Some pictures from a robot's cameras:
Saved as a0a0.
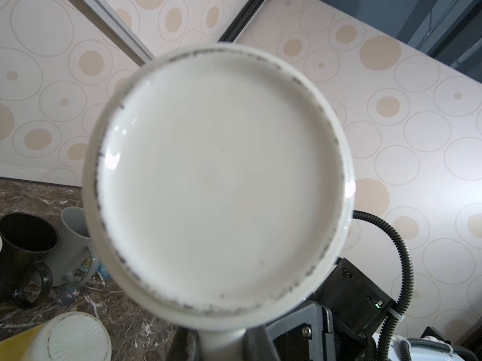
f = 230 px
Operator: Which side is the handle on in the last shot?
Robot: left
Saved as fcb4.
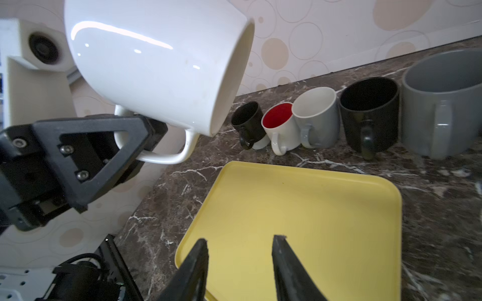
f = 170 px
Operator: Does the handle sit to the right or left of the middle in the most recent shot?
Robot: right
